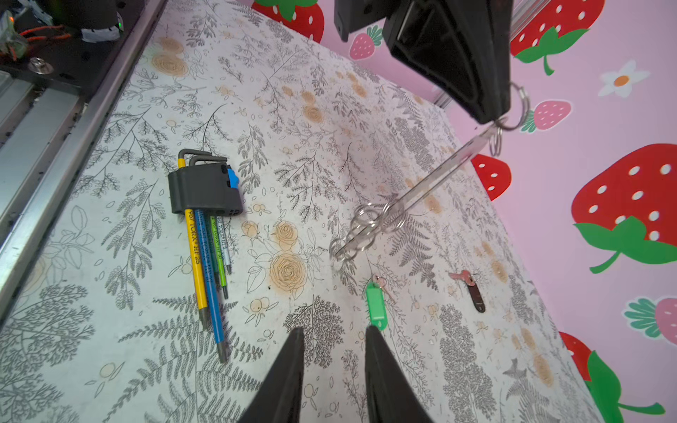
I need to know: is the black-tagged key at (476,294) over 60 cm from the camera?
no

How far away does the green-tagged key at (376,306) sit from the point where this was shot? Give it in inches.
approx. 10.8 in

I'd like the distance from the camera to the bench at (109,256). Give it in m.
approx. 0.185 m

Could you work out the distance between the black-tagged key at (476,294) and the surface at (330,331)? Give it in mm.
approx. 265 mm

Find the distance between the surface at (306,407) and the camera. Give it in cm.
approx. 19.8 cm

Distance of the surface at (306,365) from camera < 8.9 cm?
no

